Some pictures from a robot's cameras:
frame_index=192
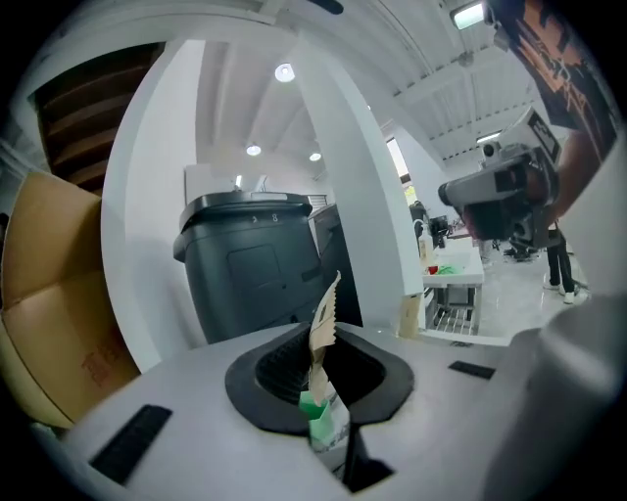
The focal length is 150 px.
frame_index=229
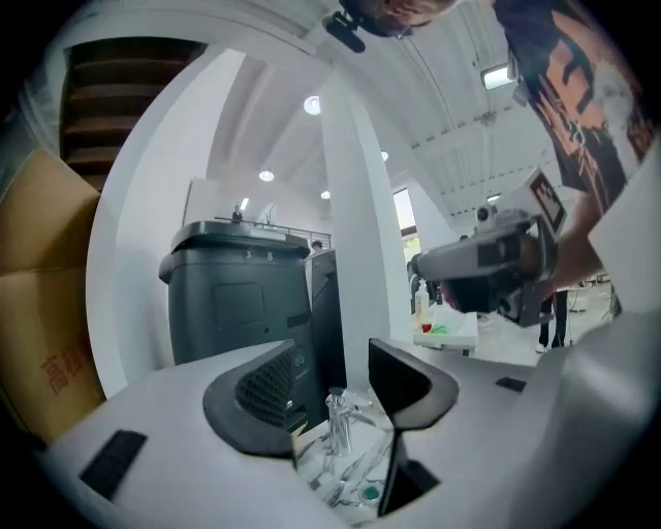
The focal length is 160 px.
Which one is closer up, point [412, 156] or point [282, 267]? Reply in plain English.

Point [282, 267] is closest.

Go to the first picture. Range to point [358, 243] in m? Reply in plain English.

Maybe 0.610 meters.

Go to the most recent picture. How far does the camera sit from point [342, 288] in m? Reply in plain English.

About 0.676 meters.

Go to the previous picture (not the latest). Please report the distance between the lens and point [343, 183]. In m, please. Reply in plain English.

Close to 0.611 meters.

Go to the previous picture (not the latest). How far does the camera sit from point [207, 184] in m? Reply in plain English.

Estimated at 1.152 meters.

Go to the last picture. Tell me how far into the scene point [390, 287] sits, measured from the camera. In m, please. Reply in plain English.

Roughly 0.528 meters from the viewpoint.

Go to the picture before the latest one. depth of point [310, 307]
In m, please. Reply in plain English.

It's roughly 0.577 meters from the lens.

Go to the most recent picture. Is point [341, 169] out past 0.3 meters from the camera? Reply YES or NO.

YES

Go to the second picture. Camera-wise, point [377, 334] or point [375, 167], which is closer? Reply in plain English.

Pretty sure it's point [377, 334].

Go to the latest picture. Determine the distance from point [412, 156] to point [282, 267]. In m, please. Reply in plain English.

Approximately 2.331 meters.

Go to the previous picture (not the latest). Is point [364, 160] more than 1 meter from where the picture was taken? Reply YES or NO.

NO

